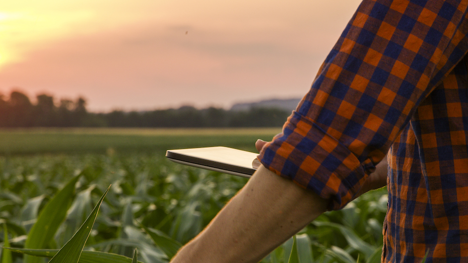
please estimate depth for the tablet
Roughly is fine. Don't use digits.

One hundred eleven centimetres

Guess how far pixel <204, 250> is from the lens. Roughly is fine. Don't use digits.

Ninety-one centimetres

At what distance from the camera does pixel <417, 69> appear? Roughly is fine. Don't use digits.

Eighty-six centimetres

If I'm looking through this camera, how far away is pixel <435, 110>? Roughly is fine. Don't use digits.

One hundred one centimetres

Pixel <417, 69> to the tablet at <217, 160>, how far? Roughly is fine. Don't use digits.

Thirty-eight centimetres

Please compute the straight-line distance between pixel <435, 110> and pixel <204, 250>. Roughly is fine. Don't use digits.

Thirty-nine centimetres

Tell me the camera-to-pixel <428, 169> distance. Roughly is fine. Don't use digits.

One hundred four centimetres

